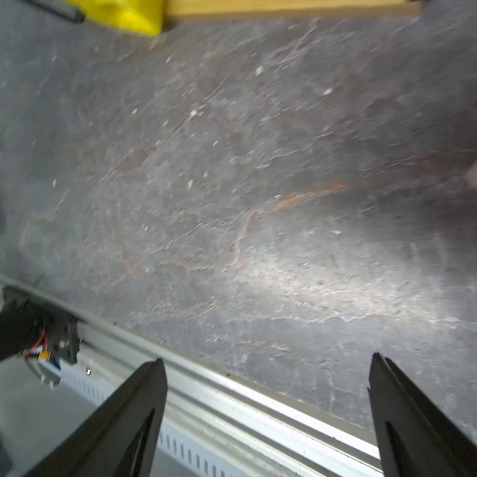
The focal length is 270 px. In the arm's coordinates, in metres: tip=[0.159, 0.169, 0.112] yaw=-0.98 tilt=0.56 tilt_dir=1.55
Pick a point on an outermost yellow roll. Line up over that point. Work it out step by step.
Outermost yellow roll: at (132, 15)
Going straight down, the gripper lands at: (335, 285)
Offset right in the image: about -0.157 m
Offset up in the image: about 0.186 m
Image right, in the arm's axes = (cos(yaw), sin(yaw)) = (cos(-0.98), sin(-0.98)) = (0.557, -0.830)
Image up, in the arm's axes = (-sin(yaw), cos(yaw)) = (0.830, 0.557)
Move = offset right * image right + offset up * image up = -0.157 * (0.557, -0.830) + 0.186 * (0.830, 0.557) = (0.067, 0.234) m
Goal = tip + move = (0.159, 0.169) + (0.067, 0.234) = (0.226, 0.403) m
Length of the move = sqrt(0.067^2 + 0.234^2) = 0.243 m
Already lined up (within 0.02 m)? 0.243 >= 0.02, so no
